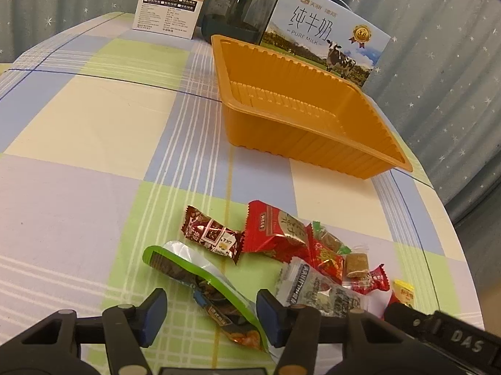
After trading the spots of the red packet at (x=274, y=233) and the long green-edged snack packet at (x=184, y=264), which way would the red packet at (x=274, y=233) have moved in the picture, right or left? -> left
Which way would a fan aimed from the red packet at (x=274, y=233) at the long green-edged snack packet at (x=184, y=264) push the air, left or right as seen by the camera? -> left
